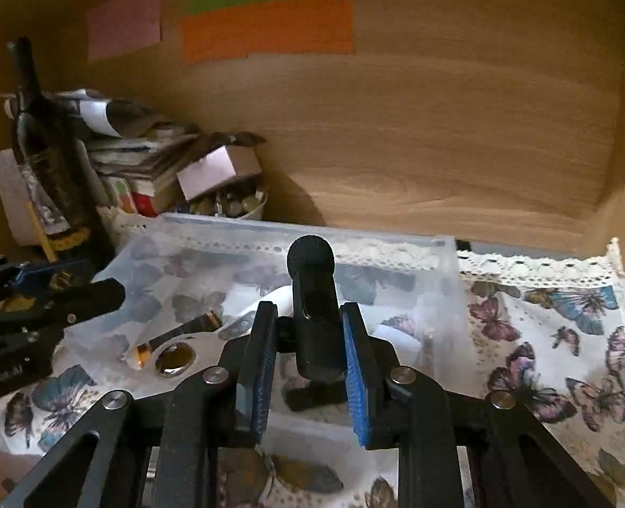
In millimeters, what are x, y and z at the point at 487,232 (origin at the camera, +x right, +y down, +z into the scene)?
(215, -24, 365)

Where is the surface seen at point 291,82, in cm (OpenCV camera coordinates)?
(-2.2, -18.6, 32.4)

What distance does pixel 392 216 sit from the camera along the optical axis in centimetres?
38.9

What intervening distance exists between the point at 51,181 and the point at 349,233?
0.321 meters

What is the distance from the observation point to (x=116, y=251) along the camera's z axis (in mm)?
360

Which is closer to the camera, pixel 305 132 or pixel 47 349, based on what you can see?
pixel 47 349

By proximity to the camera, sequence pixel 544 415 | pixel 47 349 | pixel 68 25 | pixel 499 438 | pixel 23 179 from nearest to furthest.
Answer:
pixel 499 438 < pixel 47 349 < pixel 544 415 < pixel 23 179 < pixel 68 25

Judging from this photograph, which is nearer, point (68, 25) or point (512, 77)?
point (512, 77)

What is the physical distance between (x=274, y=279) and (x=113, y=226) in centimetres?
21.0

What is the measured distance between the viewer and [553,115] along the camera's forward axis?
26.2 cm

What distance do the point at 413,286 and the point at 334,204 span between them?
15.0 centimetres

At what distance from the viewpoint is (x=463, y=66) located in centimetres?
26.6

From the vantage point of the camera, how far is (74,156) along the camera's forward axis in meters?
0.278

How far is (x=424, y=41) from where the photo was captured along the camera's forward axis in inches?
10.37

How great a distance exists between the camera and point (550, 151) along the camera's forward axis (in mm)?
286

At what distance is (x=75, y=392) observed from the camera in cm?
20.4

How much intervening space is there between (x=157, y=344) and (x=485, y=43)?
0.410 meters

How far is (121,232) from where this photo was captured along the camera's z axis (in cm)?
35.2

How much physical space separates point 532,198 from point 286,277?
0.298 meters

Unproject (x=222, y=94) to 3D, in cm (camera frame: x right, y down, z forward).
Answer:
(-10.7, -18.8, 34.9)

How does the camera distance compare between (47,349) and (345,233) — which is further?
(345,233)

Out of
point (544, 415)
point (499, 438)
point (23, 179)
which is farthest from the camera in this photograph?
point (23, 179)

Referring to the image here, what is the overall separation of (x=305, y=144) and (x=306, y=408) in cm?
28.0
